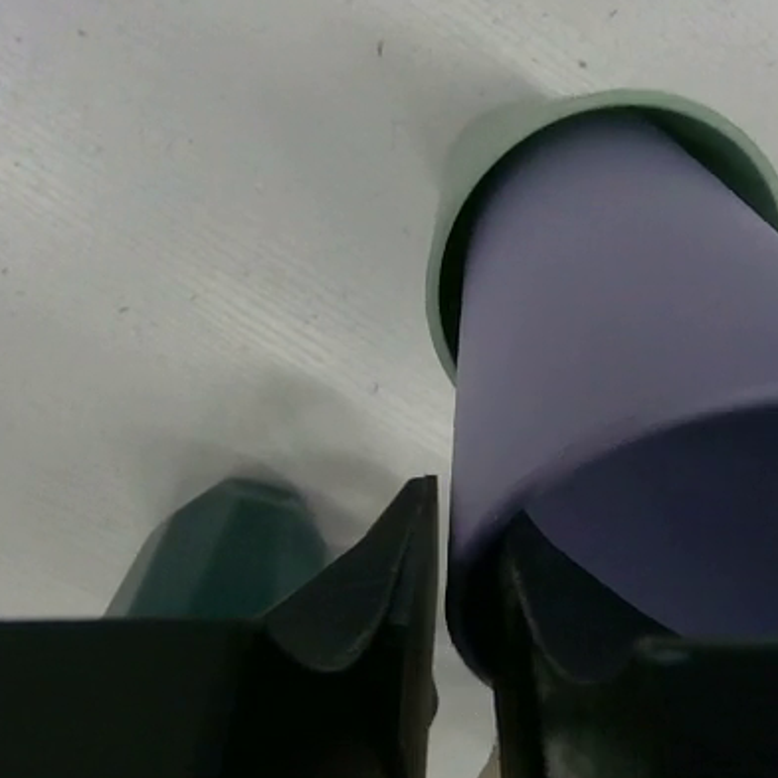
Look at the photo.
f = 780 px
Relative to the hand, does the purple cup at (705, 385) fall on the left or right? right
